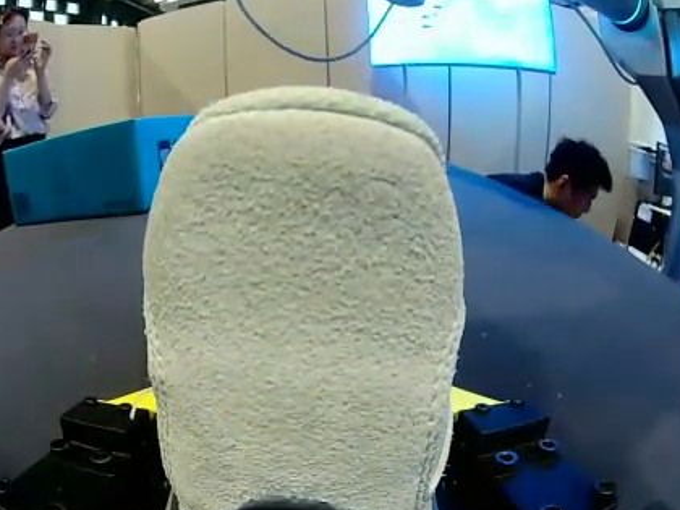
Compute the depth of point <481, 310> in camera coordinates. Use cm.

Around 22.4 centimeters

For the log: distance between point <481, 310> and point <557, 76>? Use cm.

Around 259.1 centimeters

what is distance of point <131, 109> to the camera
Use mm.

Around 2245 millimeters

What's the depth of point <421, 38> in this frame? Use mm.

Around 1538 millimeters

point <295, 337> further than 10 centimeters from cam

No

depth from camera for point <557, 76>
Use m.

Around 1.869 meters

